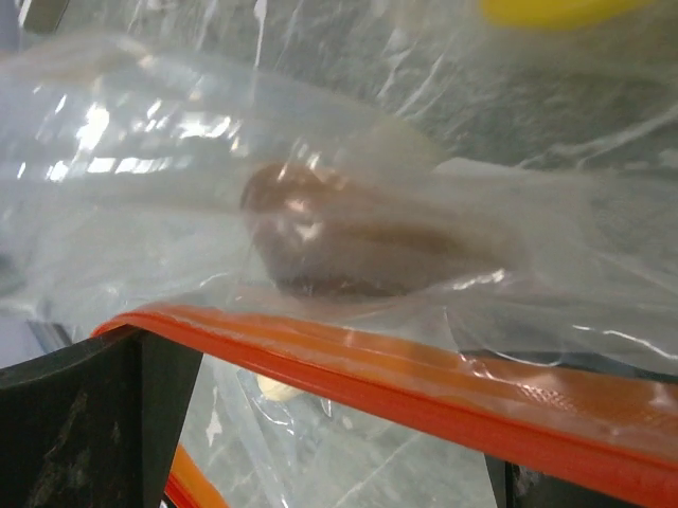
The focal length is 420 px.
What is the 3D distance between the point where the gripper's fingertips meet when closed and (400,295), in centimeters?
4.0

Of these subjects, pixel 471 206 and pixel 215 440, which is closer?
pixel 471 206

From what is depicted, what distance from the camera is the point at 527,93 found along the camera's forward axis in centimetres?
14.1

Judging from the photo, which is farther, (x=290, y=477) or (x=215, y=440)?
(x=215, y=440)

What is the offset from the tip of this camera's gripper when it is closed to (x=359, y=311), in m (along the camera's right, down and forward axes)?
(0.009, 0.011, 0.040)

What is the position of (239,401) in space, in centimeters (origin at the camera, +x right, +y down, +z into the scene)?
(-7.5, 10.5, 28.9)

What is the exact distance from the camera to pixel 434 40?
0.526 ft

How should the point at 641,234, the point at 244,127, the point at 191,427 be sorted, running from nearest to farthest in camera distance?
1. the point at 641,234
2. the point at 244,127
3. the point at 191,427

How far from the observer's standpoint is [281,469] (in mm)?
267

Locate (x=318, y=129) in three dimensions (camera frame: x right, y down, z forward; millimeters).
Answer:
(-14, -61, 209)

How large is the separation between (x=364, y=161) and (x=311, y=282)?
0.065m

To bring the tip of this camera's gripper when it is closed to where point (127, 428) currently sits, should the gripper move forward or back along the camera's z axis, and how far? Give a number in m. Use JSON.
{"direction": "back", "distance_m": 0.054}

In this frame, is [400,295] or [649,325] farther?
[400,295]

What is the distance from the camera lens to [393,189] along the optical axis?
0.590 feet

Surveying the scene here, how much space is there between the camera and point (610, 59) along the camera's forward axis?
124 mm

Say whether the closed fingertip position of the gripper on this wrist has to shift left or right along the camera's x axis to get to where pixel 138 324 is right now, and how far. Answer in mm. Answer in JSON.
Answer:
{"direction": "left", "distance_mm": 52}

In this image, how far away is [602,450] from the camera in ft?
0.208

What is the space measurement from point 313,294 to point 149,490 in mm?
117

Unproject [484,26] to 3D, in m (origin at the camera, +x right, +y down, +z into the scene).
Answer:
(0.049, -0.080, 0.147)

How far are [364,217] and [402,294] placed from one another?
1.51 inches

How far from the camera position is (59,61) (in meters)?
0.410

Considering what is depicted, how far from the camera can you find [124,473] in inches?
3.70

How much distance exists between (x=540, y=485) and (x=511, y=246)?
3.35 inches

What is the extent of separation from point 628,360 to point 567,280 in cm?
3.0

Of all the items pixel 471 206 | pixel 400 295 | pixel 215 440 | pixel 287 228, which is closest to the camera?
pixel 471 206

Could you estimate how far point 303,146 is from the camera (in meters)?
0.217

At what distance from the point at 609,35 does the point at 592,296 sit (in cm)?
8.1
